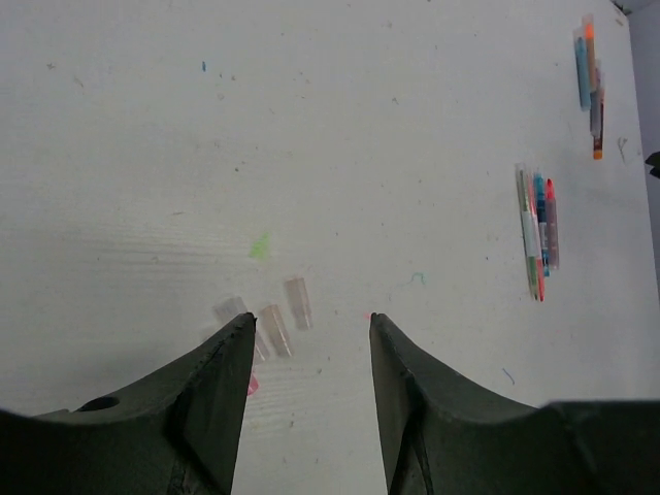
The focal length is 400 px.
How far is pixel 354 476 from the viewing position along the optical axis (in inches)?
10.61

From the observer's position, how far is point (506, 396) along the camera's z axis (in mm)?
379

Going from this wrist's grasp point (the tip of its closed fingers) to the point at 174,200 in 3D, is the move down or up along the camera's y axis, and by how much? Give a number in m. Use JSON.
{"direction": "up", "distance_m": 0.052}

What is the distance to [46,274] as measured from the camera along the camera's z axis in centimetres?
18.4

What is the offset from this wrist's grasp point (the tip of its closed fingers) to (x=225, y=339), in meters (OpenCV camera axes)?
(-0.023, 0.000, -0.038)

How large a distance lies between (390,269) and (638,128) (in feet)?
2.100

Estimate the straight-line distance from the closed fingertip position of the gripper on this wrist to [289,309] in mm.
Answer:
110

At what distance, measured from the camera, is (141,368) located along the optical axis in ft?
0.665

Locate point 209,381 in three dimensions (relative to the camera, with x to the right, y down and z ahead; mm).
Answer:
(-28, 29, 89)

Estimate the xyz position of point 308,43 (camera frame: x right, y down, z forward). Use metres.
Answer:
(-0.020, -0.148, 0.286)

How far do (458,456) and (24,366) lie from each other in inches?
7.83

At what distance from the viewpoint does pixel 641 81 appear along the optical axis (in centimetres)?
71.7

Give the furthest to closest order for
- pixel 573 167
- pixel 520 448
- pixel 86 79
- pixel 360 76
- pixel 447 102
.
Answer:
pixel 573 167
pixel 447 102
pixel 360 76
pixel 86 79
pixel 520 448

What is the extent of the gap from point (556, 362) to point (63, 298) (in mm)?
457

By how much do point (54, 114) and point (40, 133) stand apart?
0.037ft

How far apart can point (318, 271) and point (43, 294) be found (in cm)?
15.1

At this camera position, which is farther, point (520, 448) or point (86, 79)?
point (86, 79)

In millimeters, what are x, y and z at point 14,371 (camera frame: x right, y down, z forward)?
(-141, 53, 174)

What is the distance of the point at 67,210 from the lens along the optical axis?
19.1 cm

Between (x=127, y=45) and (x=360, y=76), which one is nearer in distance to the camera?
(x=127, y=45)

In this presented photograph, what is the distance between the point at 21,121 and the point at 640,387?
0.737 metres

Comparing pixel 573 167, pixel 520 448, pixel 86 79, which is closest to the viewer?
pixel 520 448

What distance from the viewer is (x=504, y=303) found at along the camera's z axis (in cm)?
39.1

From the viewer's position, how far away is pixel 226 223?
0.237m

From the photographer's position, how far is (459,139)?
1.239 feet

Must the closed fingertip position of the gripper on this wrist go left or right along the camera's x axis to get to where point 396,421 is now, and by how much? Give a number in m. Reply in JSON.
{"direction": "right", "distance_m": 0.022}

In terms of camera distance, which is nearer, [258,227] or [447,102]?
[258,227]
